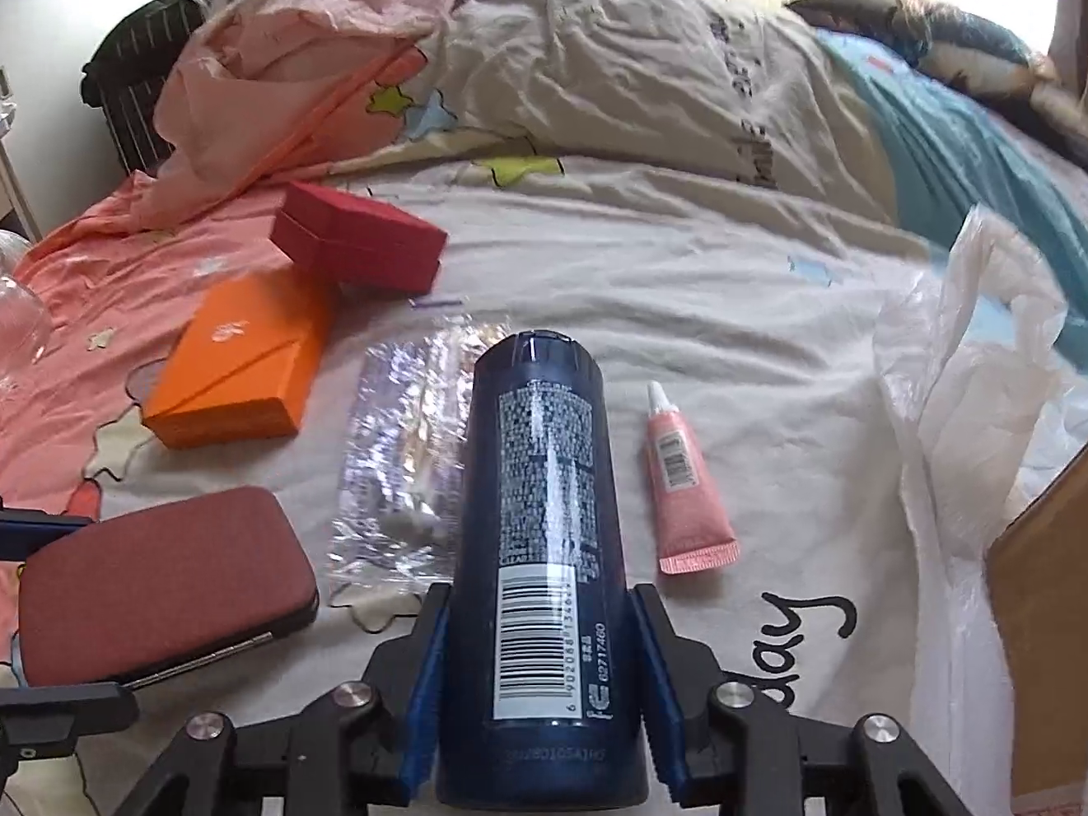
<question>What's the grasp width for the dark blue bottle (cm)?</question>
<answer>~3.6 cm</answer>
<question>How far is the white plastic bag located at column 968, row 405 located from the dark red box located at column 350, row 238 (cm)?</question>
<answer>~26.3 cm</answer>
